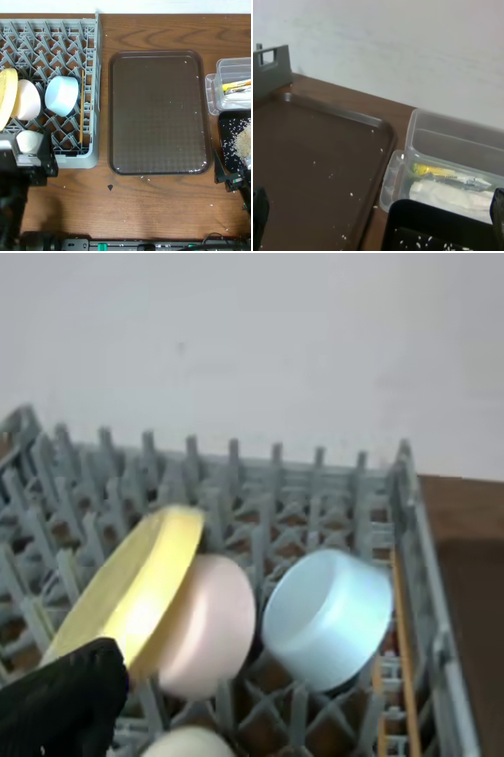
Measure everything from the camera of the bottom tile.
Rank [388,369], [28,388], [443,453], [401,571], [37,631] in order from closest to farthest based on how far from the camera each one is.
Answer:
[37,631] → [401,571] → [388,369] → [443,453] → [28,388]

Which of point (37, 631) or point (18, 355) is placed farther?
point (18, 355)

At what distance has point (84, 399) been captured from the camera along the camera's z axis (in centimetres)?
69.6

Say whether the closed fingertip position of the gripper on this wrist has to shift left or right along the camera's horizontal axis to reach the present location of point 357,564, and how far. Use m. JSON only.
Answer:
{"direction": "right", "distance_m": 0.071}

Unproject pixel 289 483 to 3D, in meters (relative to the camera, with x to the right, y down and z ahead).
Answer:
(0.053, -0.030, 0.628)

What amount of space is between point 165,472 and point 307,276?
1.011 ft

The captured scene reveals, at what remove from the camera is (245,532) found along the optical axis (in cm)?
54.9

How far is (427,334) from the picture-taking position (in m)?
0.550

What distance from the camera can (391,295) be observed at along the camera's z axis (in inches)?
21.03

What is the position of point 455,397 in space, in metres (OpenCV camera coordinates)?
(0.279, -0.148, 0.588)

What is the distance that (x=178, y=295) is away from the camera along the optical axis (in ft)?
1.927

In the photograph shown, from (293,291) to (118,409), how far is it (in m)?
0.304

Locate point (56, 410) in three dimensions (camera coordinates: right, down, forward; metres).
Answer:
(-0.278, -0.137, 0.716)

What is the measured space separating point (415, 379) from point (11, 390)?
56.9 centimetres

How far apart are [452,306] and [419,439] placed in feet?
0.608

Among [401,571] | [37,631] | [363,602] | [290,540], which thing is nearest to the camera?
[363,602]

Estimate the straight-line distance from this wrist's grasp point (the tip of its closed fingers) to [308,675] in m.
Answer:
0.269

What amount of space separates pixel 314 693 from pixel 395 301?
0.456 meters

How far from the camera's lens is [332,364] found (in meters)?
0.596

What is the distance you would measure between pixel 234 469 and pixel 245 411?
0.090m

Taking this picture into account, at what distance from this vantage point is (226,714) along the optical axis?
335mm

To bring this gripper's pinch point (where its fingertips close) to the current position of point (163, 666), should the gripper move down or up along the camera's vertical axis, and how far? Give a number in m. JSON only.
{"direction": "down", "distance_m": 0.081}

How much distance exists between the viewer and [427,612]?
0.367 metres

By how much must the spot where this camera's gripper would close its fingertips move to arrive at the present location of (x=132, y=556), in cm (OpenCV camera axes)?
(-10.1, 0.4, 25.8)

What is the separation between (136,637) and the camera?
0.934 feet

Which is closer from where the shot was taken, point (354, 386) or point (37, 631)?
point (37, 631)

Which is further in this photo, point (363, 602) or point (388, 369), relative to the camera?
point (388, 369)
